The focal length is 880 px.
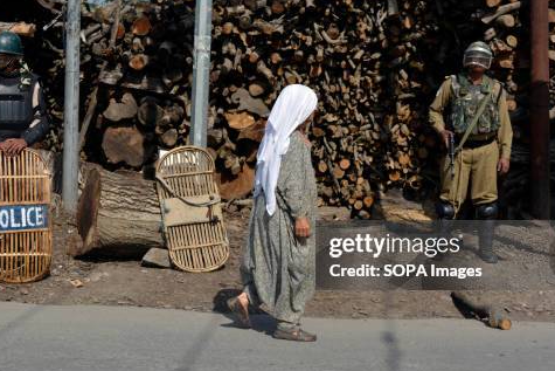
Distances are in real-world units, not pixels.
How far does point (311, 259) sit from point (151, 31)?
15.2 ft

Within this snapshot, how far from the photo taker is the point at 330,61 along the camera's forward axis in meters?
10.2

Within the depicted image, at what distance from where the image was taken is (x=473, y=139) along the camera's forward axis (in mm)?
8186

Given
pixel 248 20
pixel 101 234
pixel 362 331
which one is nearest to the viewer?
pixel 362 331

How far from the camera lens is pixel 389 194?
10279mm

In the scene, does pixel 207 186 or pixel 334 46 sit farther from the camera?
pixel 334 46

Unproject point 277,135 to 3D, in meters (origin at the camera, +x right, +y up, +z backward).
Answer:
(0.00, 0.34, -5.94)

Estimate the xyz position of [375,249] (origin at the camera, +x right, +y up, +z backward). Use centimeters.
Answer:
(99, -65, -899)

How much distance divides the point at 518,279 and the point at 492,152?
4.01 feet

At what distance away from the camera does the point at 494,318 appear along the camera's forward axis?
21.4 feet

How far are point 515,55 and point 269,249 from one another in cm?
441

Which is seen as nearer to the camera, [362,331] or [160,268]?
[362,331]

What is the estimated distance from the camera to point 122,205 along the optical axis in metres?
8.08

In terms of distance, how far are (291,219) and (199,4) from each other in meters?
3.07

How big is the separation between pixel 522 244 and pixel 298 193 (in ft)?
11.2

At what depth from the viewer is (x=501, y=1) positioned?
916 cm

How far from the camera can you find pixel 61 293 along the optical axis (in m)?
7.27

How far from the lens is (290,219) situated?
5996 millimetres

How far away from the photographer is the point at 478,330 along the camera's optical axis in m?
6.48

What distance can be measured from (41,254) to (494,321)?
374 centimetres

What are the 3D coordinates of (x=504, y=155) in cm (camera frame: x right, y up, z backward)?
(206, 28, -809)

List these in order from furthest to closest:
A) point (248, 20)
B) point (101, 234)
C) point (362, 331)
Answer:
1. point (248, 20)
2. point (101, 234)
3. point (362, 331)

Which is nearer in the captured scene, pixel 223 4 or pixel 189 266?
pixel 189 266
